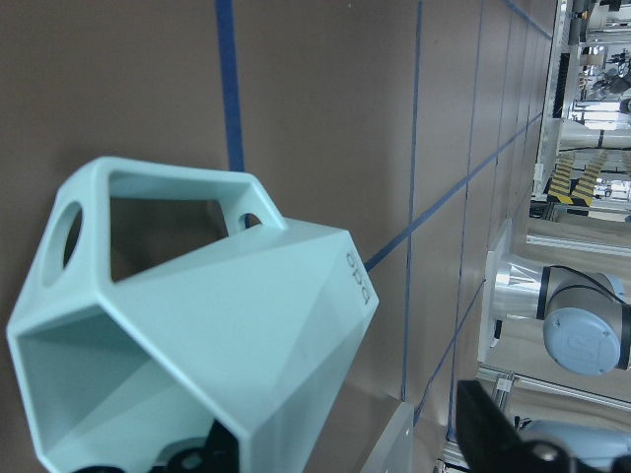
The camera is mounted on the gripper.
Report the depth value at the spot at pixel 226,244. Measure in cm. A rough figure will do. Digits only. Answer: 14
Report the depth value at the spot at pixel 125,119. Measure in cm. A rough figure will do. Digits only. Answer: 15
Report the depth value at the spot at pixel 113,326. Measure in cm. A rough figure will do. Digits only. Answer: 15
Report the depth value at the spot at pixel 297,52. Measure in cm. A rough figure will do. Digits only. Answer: 23
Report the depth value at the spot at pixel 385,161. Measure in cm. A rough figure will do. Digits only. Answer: 35
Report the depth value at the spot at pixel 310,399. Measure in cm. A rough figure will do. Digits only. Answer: 13
